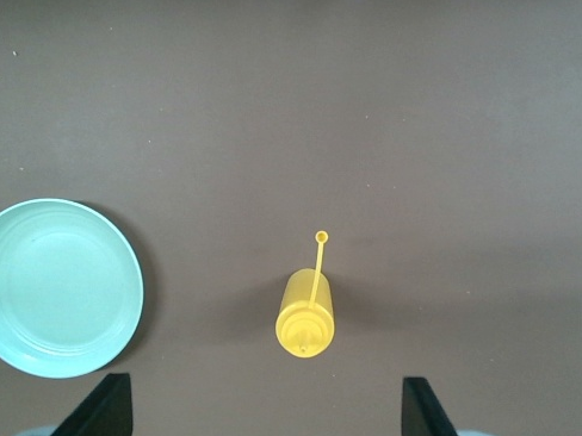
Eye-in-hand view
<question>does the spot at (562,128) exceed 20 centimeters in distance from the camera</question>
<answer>yes</answer>
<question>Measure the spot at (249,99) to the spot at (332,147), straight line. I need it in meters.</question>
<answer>0.103 meters</answer>
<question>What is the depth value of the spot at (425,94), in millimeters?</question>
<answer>490 millimeters</answer>
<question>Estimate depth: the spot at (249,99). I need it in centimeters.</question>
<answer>49.9 centimeters</answer>
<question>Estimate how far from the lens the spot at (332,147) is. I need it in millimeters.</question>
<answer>499 millimeters</answer>
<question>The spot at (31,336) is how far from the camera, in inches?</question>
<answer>20.8 inches</answer>
